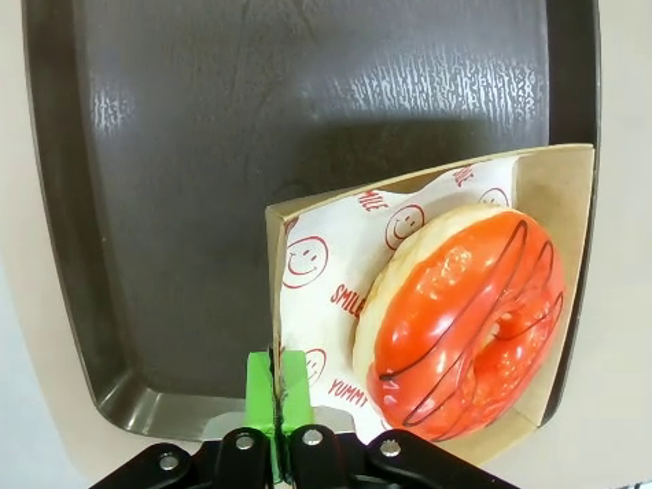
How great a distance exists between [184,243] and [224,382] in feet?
0.30

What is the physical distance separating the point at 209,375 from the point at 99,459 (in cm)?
14.0

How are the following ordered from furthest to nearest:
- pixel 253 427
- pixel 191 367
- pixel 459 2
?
pixel 191 367 > pixel 459 2 > pixel 253 427

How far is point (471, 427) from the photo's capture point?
0.583 feet

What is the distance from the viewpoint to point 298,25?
0.22m

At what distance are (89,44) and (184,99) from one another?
0.208 feet

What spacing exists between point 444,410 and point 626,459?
26.8 centimetres

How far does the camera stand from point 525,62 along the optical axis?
0.733 feet

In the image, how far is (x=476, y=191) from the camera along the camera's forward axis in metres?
0.17

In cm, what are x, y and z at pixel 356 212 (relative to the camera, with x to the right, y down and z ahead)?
(0.9, -0.9, 14.5)

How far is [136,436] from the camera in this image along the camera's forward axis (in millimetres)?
323

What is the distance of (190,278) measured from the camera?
27.3 centimetres

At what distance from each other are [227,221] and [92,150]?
86 millimetres

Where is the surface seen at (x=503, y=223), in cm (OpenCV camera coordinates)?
(5.7, -0.7, 15.4)

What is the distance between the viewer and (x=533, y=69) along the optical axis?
22.4cm

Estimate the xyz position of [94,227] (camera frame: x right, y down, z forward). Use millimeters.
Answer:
(-132, -9, 263)

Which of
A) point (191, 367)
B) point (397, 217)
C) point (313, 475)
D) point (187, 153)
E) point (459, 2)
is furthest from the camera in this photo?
point (191, 367)

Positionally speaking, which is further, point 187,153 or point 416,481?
point 187,153

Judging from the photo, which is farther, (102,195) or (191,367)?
(191,367)

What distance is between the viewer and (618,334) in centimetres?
27.7

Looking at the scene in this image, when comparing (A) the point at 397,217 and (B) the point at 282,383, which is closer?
(B) the point at 282,383

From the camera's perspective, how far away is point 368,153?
0.24 m

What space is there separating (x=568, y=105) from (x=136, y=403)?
30.9 cm
